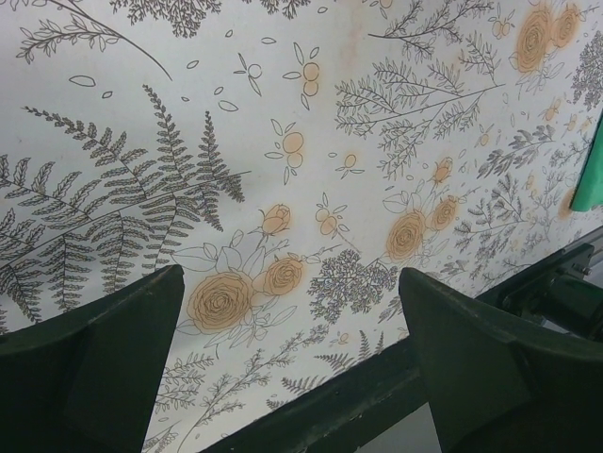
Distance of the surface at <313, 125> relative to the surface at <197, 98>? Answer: ~6.5 centimeters
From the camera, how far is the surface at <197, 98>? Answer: The depth is 16.4 centimeters.
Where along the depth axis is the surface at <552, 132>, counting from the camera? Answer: Maybe 33.3 centimeters.
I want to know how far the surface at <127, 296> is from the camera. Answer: I'd say 10.5 centimeters.
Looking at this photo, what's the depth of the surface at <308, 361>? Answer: Depth: 27.6 centimeters.
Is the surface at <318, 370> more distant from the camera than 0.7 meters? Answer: No
